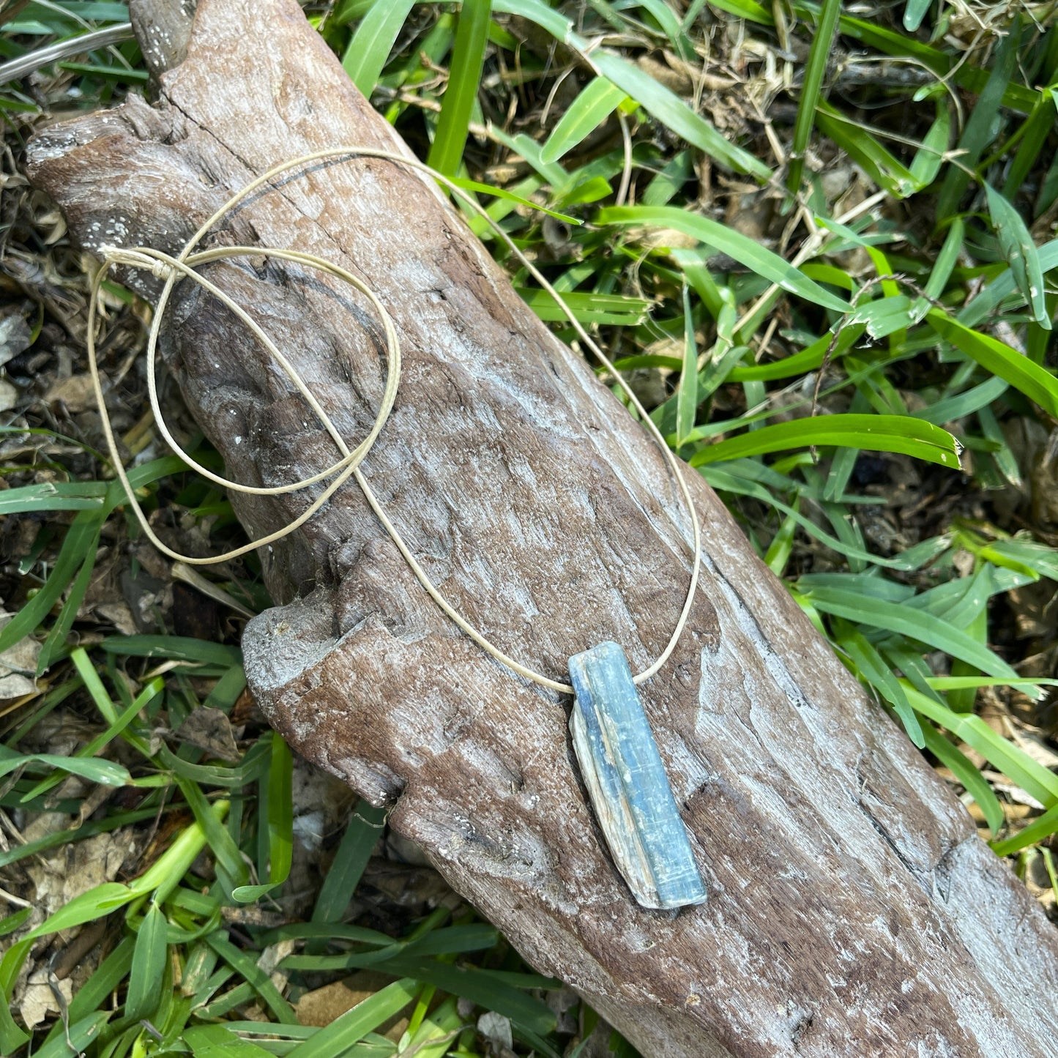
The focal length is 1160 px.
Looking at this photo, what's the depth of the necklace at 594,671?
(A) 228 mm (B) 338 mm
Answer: (A) 228 mm
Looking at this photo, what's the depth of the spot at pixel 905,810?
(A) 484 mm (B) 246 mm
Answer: (B) 246 mm
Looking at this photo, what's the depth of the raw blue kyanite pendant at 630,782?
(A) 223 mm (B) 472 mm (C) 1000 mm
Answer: (A) 223 mm
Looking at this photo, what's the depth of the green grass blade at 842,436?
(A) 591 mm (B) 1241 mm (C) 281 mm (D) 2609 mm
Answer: (C) 281 mm
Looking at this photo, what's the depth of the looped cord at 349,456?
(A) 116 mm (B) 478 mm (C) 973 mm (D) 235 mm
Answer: (D) 235 mm
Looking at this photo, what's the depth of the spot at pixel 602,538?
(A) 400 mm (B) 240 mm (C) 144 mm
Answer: (B) 240 mm
